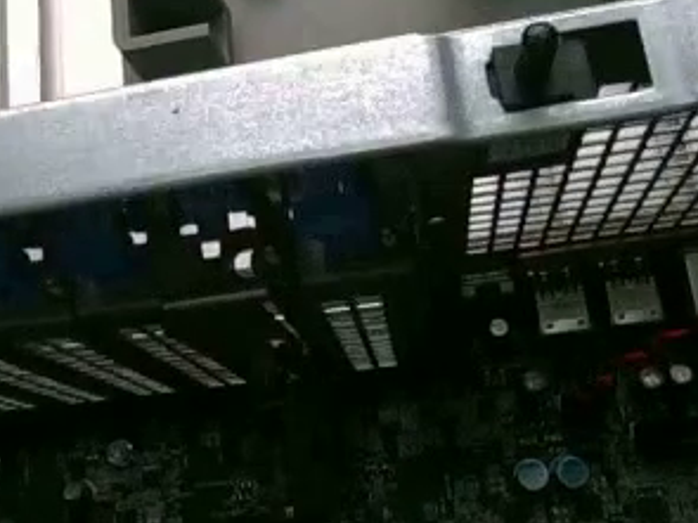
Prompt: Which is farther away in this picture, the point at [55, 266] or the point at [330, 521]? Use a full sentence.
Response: Comparing how far the point at [55, 266] and the point at [330, 521] are from the camera, the farther is the point at [330, 521].

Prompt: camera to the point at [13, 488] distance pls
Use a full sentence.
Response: Relative to the camera, the point at [13, 488] sits at a depth of 26.5 centimetres.

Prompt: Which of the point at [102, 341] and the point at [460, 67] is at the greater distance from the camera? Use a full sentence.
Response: Given the point at [102, 341] and the point at [460, 67], the farther one from the lens is the point at [102, 341].

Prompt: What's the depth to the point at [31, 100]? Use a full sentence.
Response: From the lens, the point at [31, 100] is about 32.3 centimetres away.

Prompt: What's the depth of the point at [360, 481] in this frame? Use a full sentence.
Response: From the lens, the point at [360, 481] is about 25.8 centimetres away.

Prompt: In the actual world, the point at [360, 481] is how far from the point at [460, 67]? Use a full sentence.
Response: The estimated distance from the point at [460, 67] to the point at [360, 481] is 15.8 centimetres.

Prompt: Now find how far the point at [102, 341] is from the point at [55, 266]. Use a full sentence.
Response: Measured point to point, the point at [55, 266] and the point at [102, 341] are 2.7 centimetres apart.

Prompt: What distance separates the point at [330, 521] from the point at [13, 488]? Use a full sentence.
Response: The point at [330, 521] and the point at [13, 488] are 9.4 centimetres apart.

